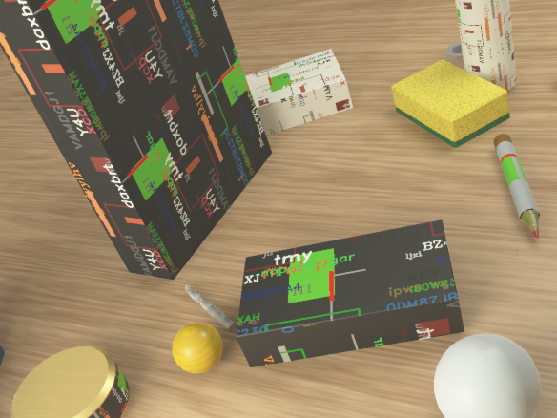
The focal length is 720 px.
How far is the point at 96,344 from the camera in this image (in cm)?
64.4

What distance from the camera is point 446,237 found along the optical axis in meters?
0.621

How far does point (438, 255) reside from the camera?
0.552 m

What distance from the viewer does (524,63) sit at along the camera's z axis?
0.808 metres

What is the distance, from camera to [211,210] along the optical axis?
723mm

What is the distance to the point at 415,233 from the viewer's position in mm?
580

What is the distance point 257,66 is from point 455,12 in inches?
10.80

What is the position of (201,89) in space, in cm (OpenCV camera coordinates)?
(-7.3, -11.4, 69.5)

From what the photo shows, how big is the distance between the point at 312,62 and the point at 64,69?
14.99 inches

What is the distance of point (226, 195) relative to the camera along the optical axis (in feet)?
2.437

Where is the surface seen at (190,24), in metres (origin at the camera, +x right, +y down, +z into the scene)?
(-0.081, -0.169, 0.672)

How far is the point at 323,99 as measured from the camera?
2.709ft

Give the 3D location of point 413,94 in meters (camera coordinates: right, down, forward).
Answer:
(0.142, -0.121, 0.758)

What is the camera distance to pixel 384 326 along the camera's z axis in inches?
21.03
